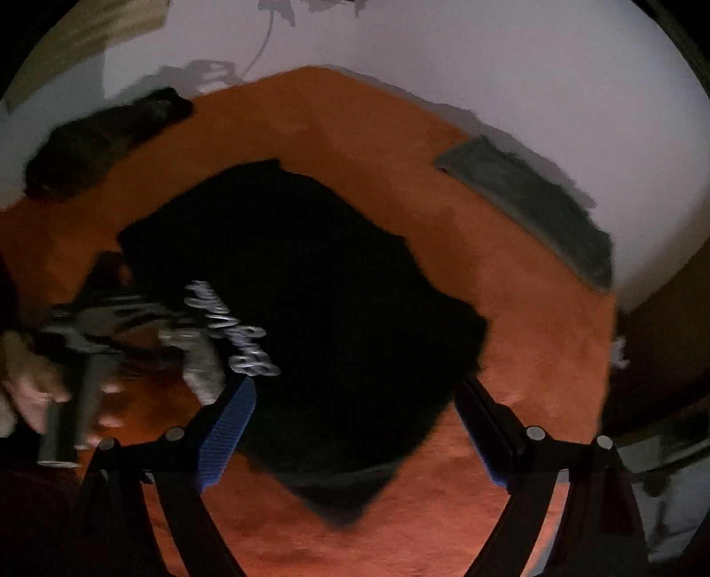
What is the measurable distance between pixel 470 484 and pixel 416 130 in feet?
2.800

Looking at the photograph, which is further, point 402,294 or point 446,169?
point 446,169

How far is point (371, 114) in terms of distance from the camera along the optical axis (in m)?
0.695

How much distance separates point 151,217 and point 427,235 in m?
0.474

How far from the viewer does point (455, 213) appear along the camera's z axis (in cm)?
48.8

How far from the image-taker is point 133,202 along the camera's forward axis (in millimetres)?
365

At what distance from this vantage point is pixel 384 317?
1.116 feet

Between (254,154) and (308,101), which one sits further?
(308,101)

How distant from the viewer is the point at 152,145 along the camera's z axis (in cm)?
46.9

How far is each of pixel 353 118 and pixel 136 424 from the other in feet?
2.746

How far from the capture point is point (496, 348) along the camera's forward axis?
0.342m

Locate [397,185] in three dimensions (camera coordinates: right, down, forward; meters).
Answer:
(0.087, -0.229, 0.501)

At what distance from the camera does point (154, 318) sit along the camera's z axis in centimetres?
27.5

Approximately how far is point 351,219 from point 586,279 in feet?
1.858

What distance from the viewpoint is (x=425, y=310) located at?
35.6cm

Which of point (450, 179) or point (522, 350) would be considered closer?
point (522, 350)

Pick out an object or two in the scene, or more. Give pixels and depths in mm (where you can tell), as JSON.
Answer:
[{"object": "black T-shirt", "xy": [310, 275], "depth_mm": 351}, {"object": "dark crumpled garment", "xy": [102, 142]}, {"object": "orange blanket", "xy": [510, 377], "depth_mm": 321}, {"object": "grey-green folded cloth", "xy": [532, 208], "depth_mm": 519}]

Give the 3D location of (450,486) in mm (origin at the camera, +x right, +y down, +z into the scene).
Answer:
(109, 206, 240)
